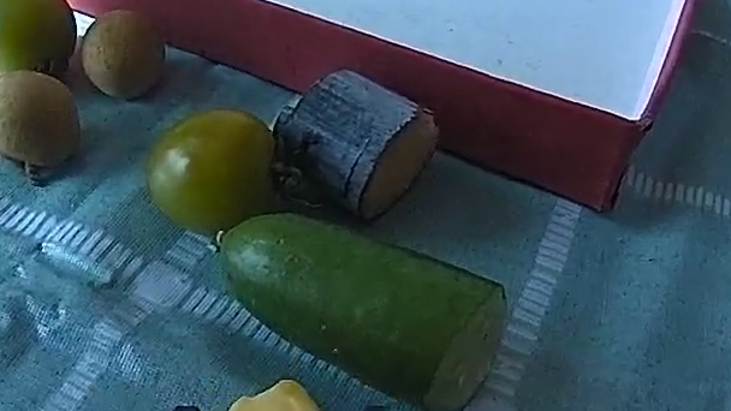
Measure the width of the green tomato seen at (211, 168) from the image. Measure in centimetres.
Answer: From the image, the width of the green tomato seen at (211, 168) is estimated at 3.4 cm.
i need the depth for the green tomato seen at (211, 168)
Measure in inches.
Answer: The distance between the lens and the green tomato seen at (211, 168) is 9.1 in.
